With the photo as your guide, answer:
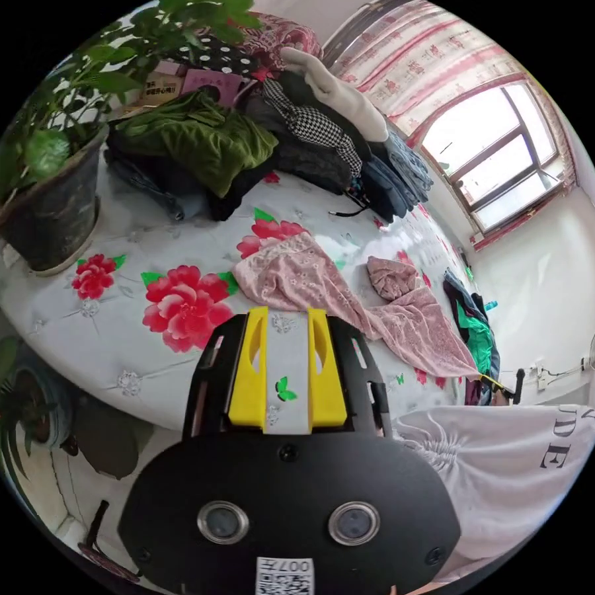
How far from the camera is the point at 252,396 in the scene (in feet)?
0.214

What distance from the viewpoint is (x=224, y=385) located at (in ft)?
0.221

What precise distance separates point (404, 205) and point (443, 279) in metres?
0.514

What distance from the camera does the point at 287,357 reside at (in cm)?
25.7

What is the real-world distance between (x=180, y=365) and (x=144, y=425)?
0.095 meters

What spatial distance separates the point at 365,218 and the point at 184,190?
1.792ft

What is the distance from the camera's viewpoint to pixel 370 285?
1.406ft

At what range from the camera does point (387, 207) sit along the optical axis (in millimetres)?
620

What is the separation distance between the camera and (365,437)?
47 millimetres

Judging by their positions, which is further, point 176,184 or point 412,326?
point 412,326

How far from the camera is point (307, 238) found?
35.3cm

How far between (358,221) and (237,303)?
0.468 m

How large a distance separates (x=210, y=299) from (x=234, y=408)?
207mm

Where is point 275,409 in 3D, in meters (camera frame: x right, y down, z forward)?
(-0.029, 0.147, 0.216)

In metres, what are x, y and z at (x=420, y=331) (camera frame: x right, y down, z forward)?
(0.349, 0.091, 0.453)

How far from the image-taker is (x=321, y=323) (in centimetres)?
10.6

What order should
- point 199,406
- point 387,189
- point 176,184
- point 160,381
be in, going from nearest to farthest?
point 199,406
point 160,381
point 176,184
point 387,189

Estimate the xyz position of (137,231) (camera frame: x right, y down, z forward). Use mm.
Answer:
(-248, -108, 216)

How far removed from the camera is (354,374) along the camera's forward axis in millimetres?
76

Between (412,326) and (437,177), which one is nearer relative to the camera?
(412,326)

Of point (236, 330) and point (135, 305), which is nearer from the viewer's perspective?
point (236, 330)

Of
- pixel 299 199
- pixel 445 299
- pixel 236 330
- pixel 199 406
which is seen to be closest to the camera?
pixel 199 406

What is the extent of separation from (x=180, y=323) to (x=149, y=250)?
12.7cm
